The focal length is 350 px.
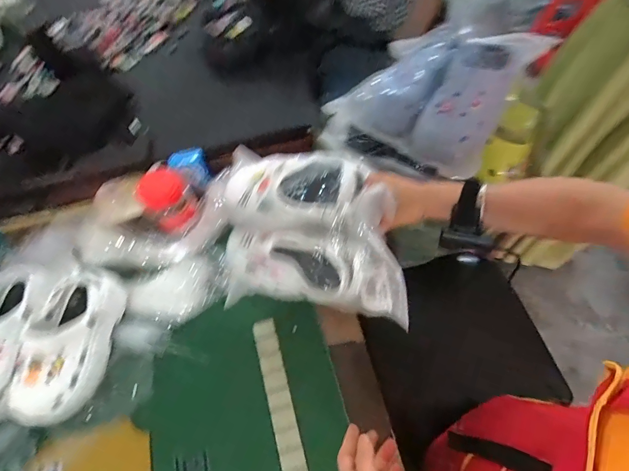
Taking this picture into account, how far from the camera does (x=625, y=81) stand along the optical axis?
0.808 m

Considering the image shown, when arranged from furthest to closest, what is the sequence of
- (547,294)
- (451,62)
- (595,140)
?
1. (547,294)
2. (595,140)
3. (451,62)

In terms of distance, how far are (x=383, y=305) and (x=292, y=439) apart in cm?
29.1

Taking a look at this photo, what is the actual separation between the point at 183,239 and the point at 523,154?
2.413ft

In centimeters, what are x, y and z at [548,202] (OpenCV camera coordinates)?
(26.5, -3.8, 39.0)

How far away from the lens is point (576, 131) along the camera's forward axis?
3.139 feet

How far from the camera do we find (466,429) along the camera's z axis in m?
0.585

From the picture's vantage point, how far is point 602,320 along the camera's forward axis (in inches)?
51.58

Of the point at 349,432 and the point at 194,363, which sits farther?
the point at 194,363

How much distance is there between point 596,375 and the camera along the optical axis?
1.274 meters

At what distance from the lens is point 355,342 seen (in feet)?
2.107

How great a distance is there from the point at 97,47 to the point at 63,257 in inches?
25.22

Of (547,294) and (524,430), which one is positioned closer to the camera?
(524,430)

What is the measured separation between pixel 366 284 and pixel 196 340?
37.8cm

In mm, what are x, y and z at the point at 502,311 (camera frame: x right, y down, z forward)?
(499, 202, 916)

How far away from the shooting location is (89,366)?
1.964 ft

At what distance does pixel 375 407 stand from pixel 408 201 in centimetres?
36.5

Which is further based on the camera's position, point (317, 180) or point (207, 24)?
point (207, 24)

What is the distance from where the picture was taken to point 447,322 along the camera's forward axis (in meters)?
0.949

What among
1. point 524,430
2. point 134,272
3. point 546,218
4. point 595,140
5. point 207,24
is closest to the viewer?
point 546,218

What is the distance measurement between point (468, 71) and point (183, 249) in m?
0.662

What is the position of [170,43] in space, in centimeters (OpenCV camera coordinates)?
(-38.9, -51.9, 93.2)

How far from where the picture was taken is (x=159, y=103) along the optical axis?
1.023 metres
